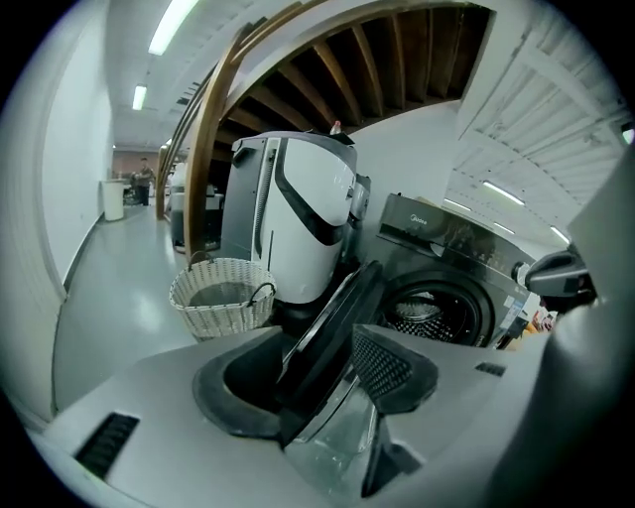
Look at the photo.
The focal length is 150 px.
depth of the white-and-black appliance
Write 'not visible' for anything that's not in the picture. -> 61.7 centimetres
